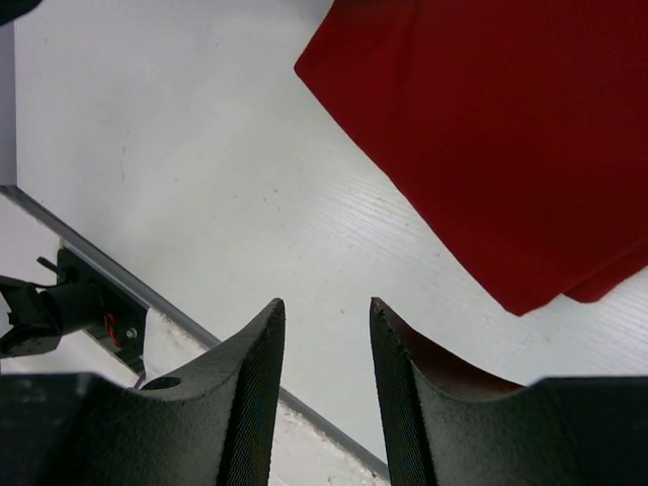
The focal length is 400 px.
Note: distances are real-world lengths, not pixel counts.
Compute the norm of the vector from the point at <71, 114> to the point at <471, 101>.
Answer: approximately 499 millimetres
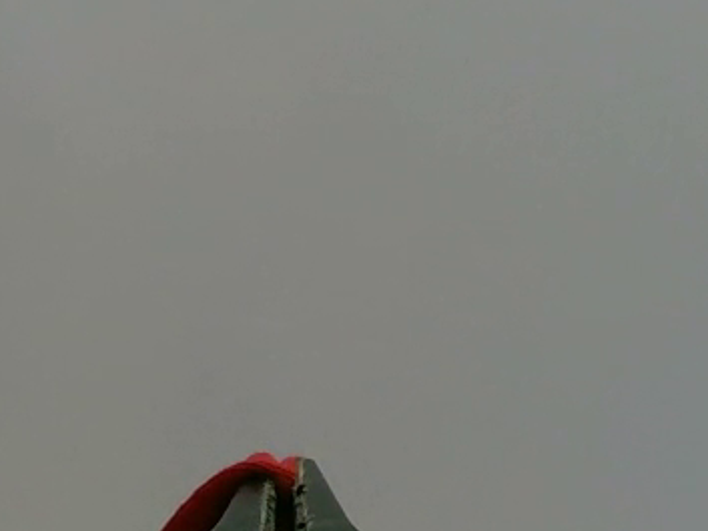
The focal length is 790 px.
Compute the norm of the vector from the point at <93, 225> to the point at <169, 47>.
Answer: approximately 157 millimetres
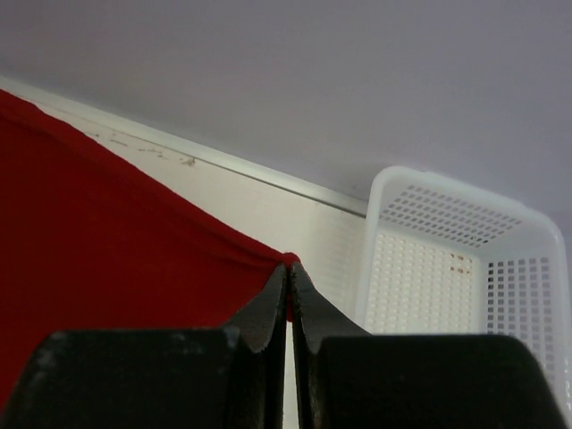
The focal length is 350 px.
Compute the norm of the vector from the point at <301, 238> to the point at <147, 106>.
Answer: approximately 243 millimetres
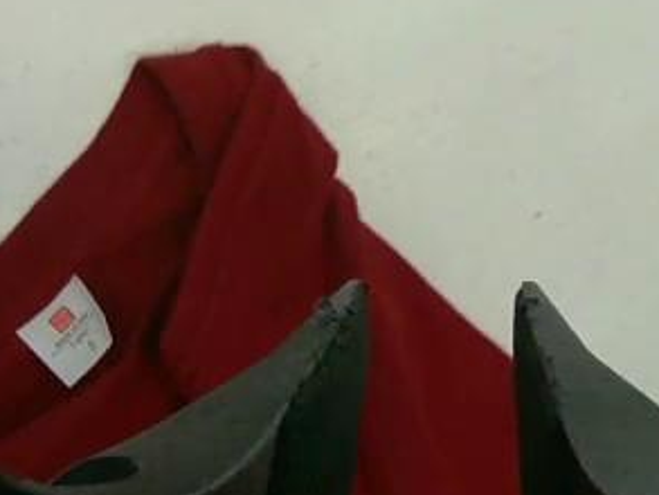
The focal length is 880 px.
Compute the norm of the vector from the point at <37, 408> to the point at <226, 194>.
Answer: approximately 86 millimetres
